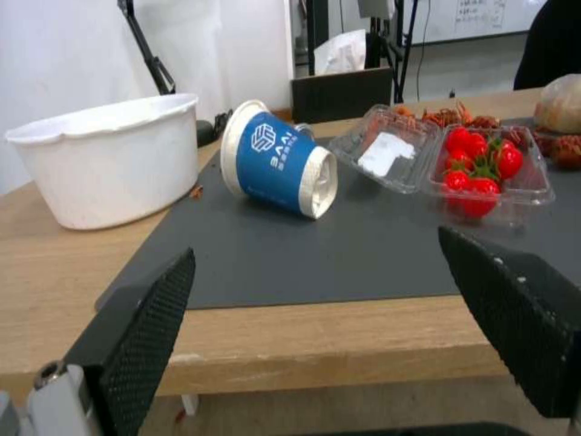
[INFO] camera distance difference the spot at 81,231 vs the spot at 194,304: 5.1 inches
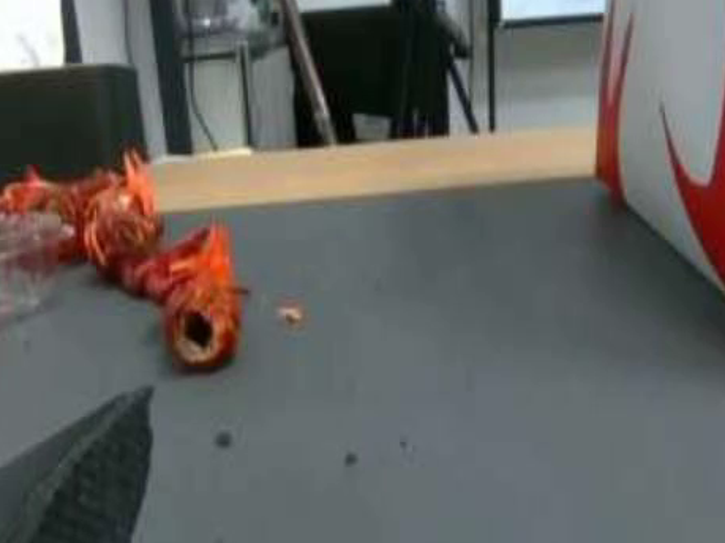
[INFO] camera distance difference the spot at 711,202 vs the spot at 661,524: 4.8 inches
